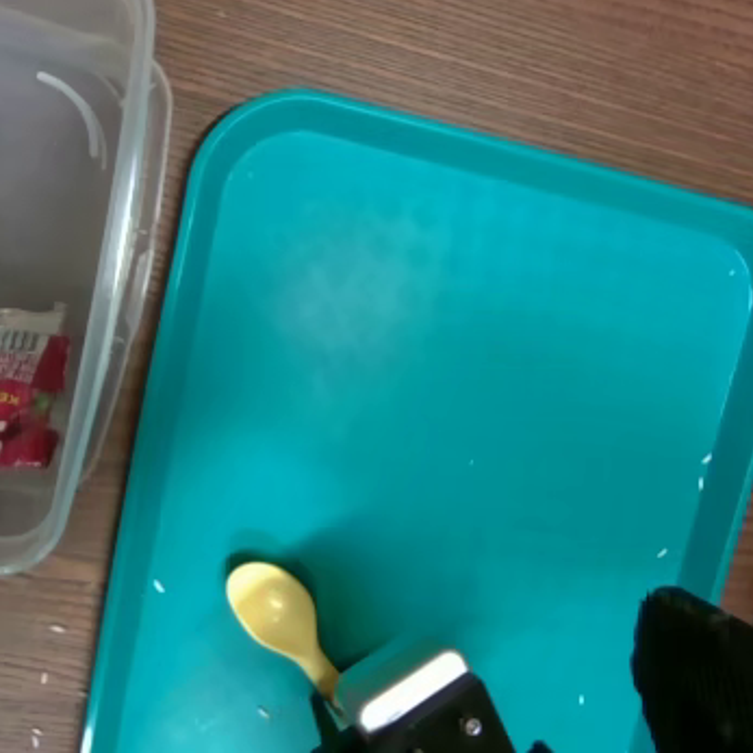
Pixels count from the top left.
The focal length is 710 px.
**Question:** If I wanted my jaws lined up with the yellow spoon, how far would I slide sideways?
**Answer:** left: 0.015 metres

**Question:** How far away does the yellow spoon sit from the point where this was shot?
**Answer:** about 0.321 metres

